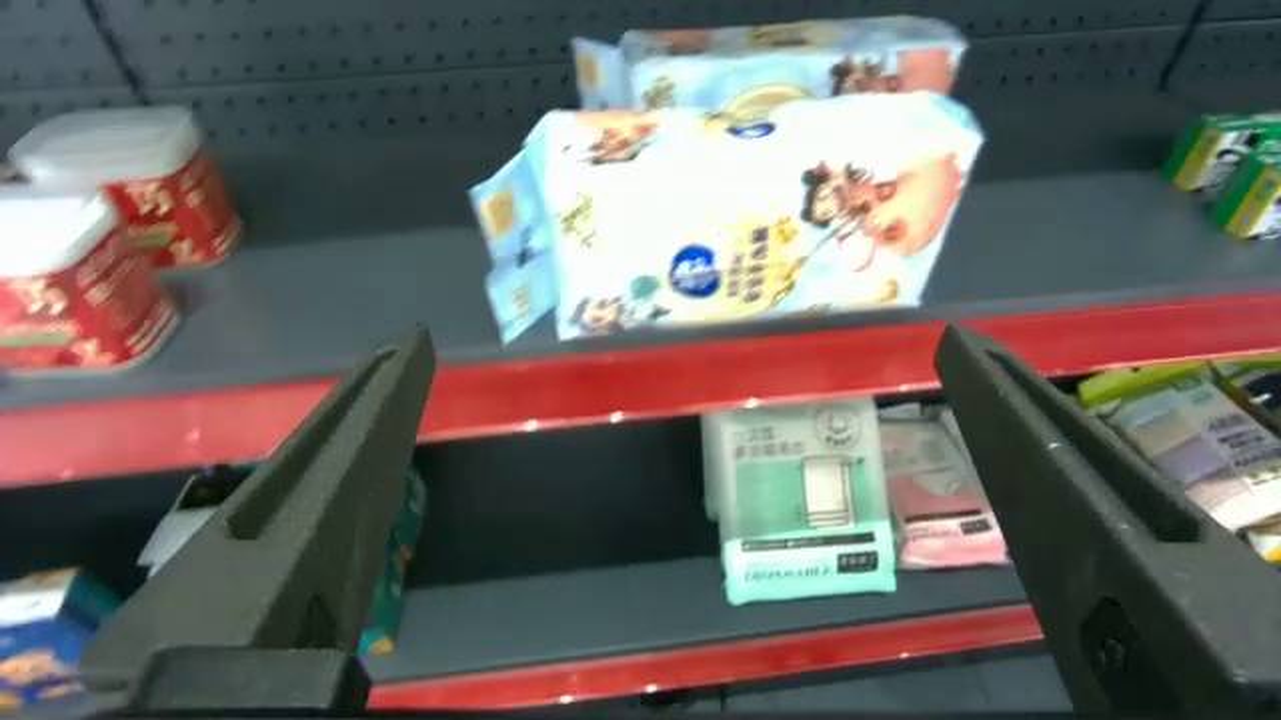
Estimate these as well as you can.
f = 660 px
Input: A bar sliding in from the left side of the image would reach which one last, the red jar or the tissue pack?
a) the tissue pack
b) the red jar
Output: a
Input: If the red jar were packed so it is in the same image column as the tissue pack, would that mean pushing it right?
a) yes
b) no
Output: a
